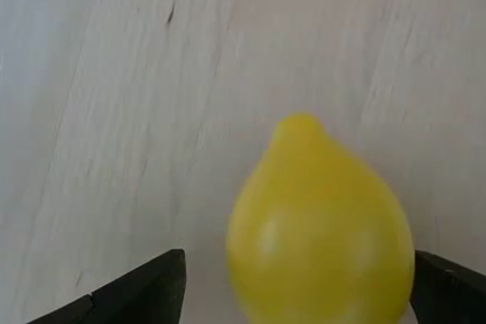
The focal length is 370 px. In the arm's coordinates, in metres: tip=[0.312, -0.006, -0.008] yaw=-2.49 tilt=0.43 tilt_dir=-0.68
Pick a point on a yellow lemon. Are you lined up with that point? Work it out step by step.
Yellow lemon: pixel (319, 252)
Spot straight below the gripper: (288, 268)
Gap right in the image ≈ 0.008 m
Gap up in the image ≈ 0.007 m
Image right, in the arm's axes = (cos(yaw), sin(yaw)) = (cos(-2.49), sin(-2.49)) = (-0.795, -0.606)
Image up, in the arm's axes = (-sin(yaw), cos(yaw)) = (0.606, -0.795)
Move = gap right * image right + gap up * image up = 0.008 * (-0.795, -0.606) + 0.007 * (0.606, -0.795) = (-0.002, -0.010) m
New position = tip + move = (0.312, -0.006) + (-0.002, -0.010) = (0.310, -0.016) m
Length of the move = sqrt((-0.002)^2 + (-0.010)^2) = 0.010 m
Lined up (within 0.02 m)? 0.010 < 0.02, so yes
